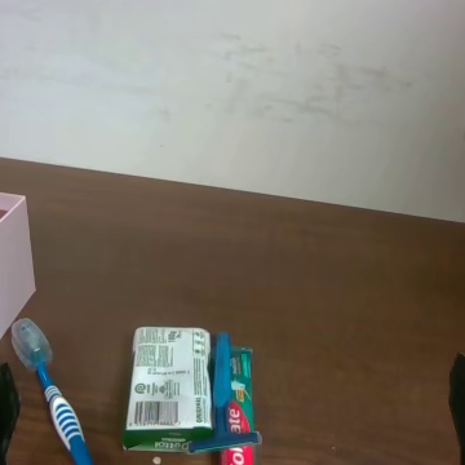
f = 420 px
Q1. If this photo were turned upside down, which would then appear higher in it: the blue toothbrush located at [30, 341] or the toothpaste tube located at [239, 417]?
A1. the toothpaste tube

Q2. Would moving the blue toothbrush located at [30, 341] a bit to the right, as the camera sees it, bring it sideways closer to the toothpaste tube located at [239, 417]?
A2. yes

Q3. Trimming the picture from its left side, which would disappear sooner: the blue toothbrush located at [30, 341] or the toothpaste tube located at [239, 417]?
A3. the blue toothbrush

